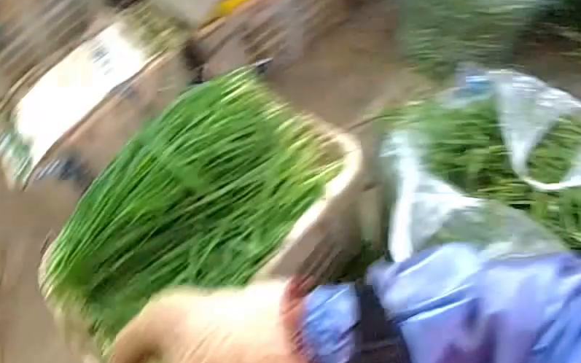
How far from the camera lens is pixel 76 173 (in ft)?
4.07

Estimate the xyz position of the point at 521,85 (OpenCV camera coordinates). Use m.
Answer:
(0.432, -0.183, 0.754)

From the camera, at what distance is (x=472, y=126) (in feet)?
2.76

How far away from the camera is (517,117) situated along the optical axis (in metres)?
0.72

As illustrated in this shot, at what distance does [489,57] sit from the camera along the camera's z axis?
4.670 ft

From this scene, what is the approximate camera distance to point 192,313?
255 mm

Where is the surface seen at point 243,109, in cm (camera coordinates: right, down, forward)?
(-9.7, -13.9, 88.8)

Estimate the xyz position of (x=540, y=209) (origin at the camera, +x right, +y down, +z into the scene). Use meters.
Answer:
(0.415, 0.055, 0.670)

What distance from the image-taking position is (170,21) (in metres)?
1.35

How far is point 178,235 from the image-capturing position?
810mm

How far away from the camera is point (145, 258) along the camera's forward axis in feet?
2.64

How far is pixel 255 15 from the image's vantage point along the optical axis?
1.45m
